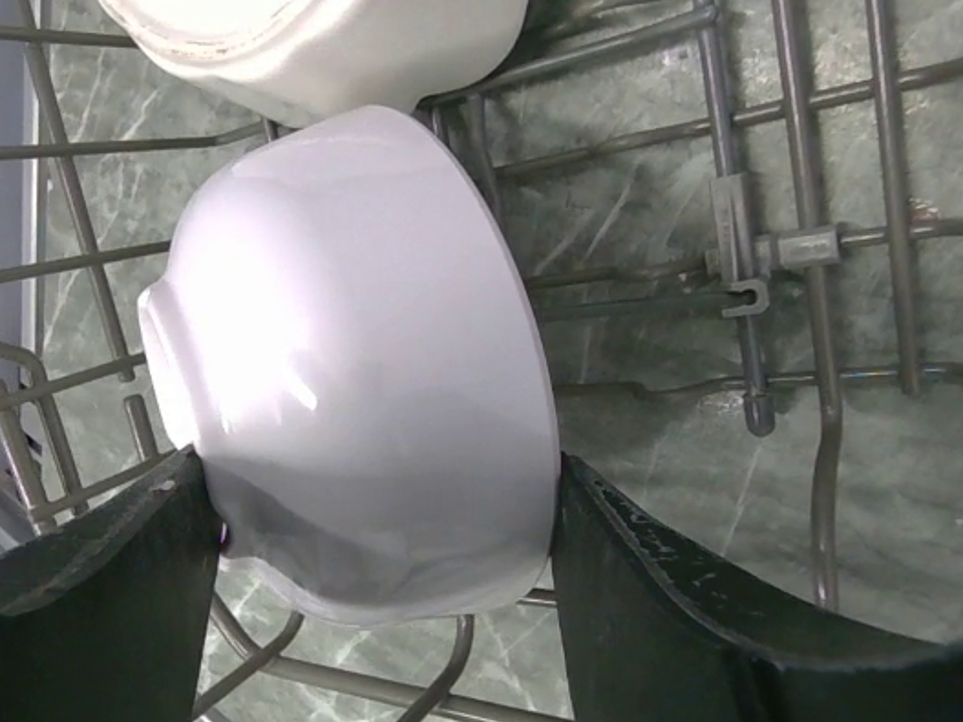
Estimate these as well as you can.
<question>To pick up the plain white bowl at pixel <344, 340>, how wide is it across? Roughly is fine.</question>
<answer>66 millimetres or so.</answer>
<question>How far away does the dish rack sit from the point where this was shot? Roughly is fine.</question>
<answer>The dish rack sits about 169 millimetres away.</answer>
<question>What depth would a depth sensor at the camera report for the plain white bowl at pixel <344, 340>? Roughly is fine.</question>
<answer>Depth: 120 millimetres.</answer>
